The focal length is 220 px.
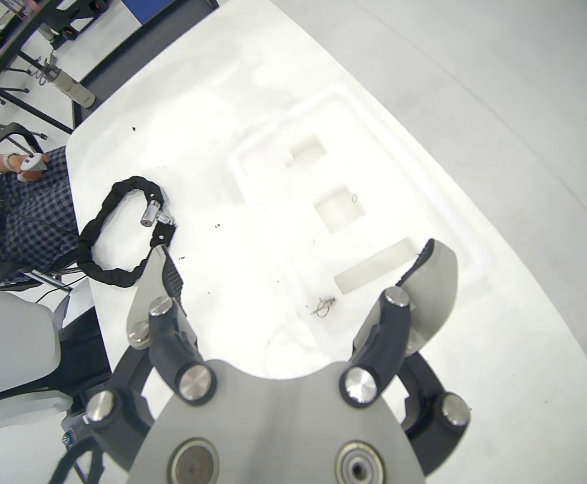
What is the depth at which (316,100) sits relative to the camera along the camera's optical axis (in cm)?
31.0

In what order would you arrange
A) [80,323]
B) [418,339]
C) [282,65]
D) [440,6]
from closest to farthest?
[418,339]
[282,65]
[80,323]
[440,6]

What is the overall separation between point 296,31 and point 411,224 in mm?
393

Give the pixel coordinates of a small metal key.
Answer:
[323,306]

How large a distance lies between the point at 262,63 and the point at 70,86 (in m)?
1.027

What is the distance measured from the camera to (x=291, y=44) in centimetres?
37.5

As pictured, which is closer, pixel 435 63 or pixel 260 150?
pixel 260 150

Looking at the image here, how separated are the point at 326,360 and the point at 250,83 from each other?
0.461m

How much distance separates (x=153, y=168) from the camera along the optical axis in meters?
0.419

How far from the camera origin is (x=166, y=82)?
462 millimetres

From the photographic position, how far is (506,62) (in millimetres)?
809

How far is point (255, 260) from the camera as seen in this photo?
32.3 centimetres

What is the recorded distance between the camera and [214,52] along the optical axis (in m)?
0.436

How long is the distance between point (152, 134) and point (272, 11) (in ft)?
1.120

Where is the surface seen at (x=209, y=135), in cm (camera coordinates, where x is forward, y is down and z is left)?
(39.4, -17.1, 13.7)

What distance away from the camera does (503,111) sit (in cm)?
78.5

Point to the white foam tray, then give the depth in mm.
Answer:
[477,268], 216 mm

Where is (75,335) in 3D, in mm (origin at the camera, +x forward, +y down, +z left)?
(630, 324, 645)

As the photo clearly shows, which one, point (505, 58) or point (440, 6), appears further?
point (440, 6)
